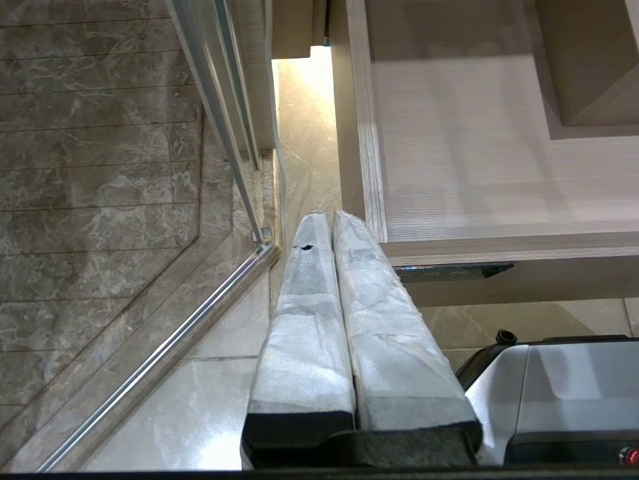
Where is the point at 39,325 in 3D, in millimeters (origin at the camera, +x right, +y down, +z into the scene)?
(-344, 104, 509)

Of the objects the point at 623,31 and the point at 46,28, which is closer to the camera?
the point at 623,31

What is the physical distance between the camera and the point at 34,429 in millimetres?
479

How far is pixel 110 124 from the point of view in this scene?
23.56 inches

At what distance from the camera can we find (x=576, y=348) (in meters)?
0.379

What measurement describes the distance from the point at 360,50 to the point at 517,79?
0.668 ft

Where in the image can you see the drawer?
(530, 243)

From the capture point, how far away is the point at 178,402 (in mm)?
512

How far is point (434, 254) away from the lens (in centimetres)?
26.4

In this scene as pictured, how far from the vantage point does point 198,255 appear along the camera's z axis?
554 mm

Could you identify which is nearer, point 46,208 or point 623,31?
point 623,31

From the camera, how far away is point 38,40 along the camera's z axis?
624 mm

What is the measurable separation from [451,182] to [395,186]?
0.178 ft

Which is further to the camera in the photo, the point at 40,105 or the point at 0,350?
the point at 40,105

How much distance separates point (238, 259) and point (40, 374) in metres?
0.272

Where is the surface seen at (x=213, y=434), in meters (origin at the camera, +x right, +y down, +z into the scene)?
(-0.126, 0.230, 0.504)

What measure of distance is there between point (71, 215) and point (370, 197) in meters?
0.445

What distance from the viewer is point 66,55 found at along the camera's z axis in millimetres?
622
